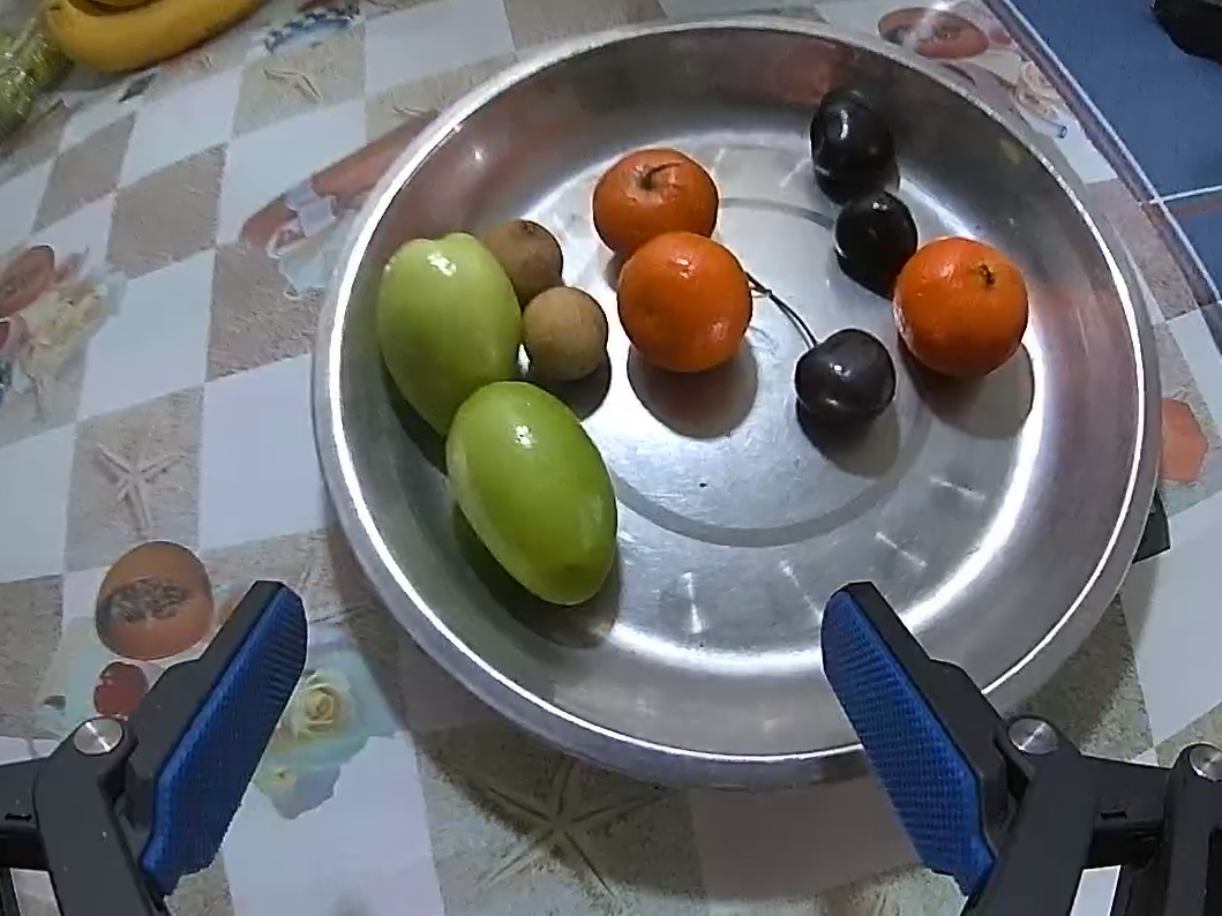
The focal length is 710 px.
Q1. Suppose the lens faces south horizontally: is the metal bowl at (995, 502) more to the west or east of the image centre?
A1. west

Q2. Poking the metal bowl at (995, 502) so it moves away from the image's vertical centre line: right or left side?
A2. left

